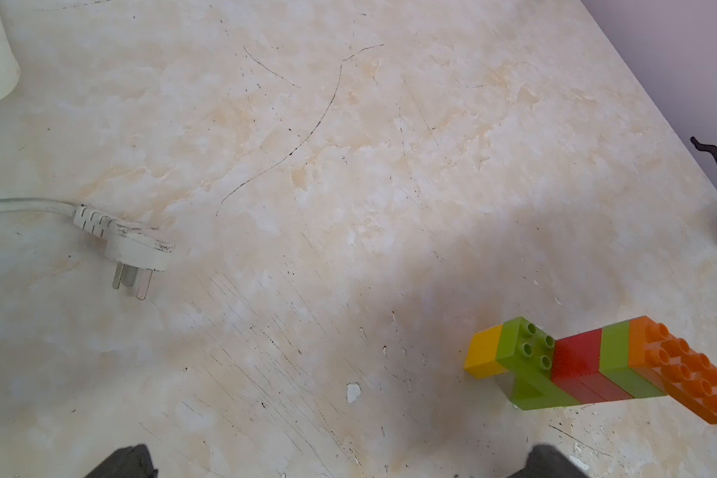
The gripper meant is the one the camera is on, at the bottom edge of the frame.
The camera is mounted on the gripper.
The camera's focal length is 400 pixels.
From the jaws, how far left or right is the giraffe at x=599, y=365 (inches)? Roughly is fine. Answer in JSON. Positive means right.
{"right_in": 7}

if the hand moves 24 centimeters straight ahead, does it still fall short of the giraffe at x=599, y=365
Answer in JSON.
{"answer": false}

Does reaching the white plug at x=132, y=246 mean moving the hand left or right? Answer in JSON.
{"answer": "left"}

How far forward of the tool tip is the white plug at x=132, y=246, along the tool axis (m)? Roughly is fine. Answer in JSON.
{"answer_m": 0.15}

